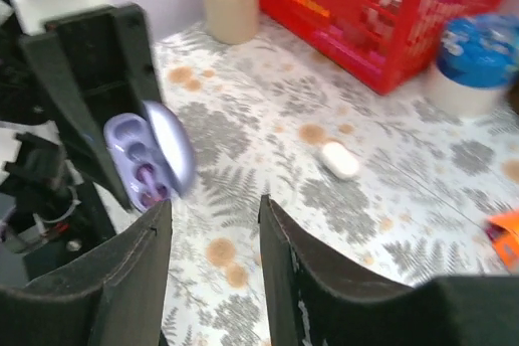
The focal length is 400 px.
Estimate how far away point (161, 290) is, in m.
0.121
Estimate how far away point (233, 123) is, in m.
0.667
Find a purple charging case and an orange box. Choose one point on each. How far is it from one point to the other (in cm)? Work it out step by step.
Purple charging case: pixel (155, 145), depth ≈ 24.7 cm
Orange box: pixel (514, 230), depth ≈ 45.5 cm
Gap in the image plane ≈ 39.6 cm
Depth gap = 45.5 − 24.7 = 20.8 cm
Total distance = √(gap in the image plane² + depth gap²) = √(39.6² + 20.8²) = 44.7 cm
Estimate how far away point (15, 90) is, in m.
0.354
